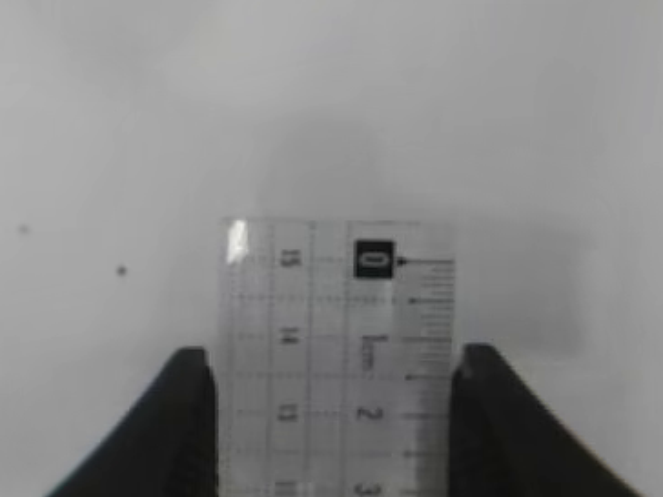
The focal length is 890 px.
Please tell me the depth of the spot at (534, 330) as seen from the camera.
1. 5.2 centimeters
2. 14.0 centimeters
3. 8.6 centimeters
2.
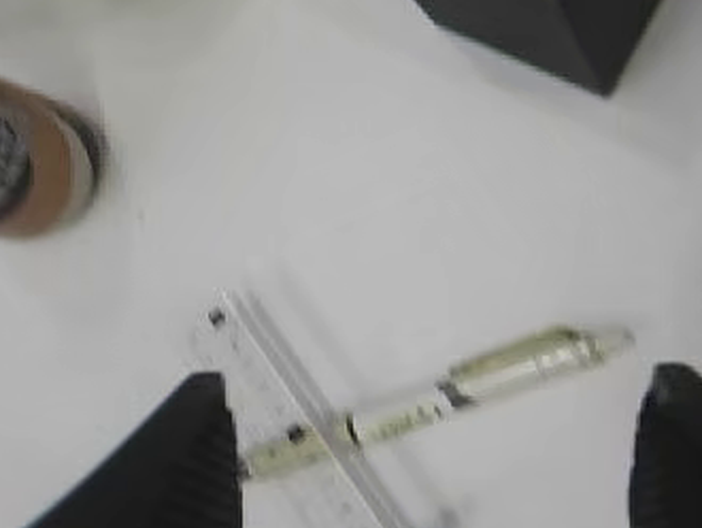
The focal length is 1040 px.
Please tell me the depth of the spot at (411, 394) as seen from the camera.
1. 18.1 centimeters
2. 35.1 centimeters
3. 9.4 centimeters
2.
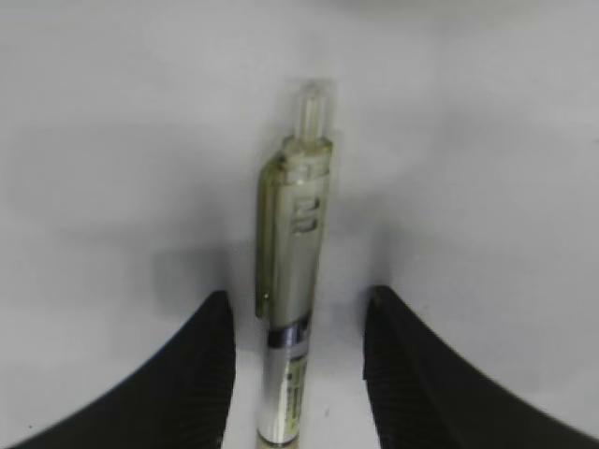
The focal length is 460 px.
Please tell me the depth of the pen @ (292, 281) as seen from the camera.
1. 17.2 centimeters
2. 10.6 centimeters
2.
